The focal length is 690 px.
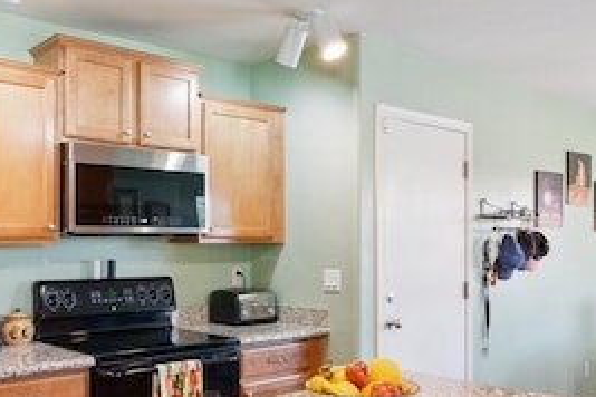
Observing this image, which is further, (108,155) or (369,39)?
(369,39)

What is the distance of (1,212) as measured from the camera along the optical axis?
2.79 meters

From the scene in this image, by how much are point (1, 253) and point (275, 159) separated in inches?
60.9

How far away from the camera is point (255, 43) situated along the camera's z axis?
147 inches

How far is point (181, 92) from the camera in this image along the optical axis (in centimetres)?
341

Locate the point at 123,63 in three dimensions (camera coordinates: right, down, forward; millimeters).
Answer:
(-817, -623, 3189)

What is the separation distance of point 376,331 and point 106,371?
1.48 meters

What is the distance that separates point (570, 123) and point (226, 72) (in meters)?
2.84

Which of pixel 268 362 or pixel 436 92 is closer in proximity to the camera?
pixel 268 362

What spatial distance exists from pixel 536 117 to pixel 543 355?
1702mm

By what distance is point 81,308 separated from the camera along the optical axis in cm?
323

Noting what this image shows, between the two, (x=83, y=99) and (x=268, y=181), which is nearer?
(x=83, y=99)

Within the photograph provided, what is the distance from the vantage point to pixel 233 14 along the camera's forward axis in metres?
3.24

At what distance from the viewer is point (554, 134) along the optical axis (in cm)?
522

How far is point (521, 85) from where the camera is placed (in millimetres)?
4894

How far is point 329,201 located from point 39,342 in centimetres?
165

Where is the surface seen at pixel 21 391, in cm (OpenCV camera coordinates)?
(-105, 73, 250)

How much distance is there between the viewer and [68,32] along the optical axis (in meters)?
3.41

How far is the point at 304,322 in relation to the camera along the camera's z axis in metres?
3.77

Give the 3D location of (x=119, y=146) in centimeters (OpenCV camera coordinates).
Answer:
(-84, -24, 316)

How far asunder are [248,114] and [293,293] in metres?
1.02
